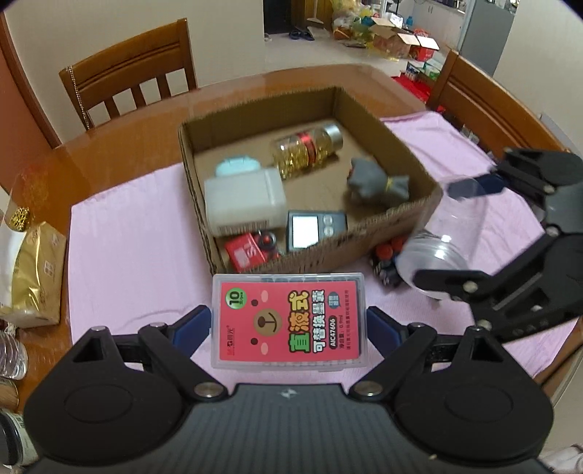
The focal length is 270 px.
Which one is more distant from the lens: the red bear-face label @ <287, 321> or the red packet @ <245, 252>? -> The red packet lies farther out.
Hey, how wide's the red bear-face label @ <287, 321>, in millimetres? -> It measures about 43 millimetres.
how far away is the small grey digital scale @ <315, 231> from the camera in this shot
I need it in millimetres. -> Maybe 297 millimetres.
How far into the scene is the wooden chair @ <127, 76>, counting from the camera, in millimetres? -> Roughly 550 millimetres.
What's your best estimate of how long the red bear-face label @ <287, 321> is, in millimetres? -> It comes to about 75 millimetres.
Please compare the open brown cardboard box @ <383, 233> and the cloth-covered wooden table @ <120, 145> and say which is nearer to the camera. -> The open brown cardboard box is closer to the camera.
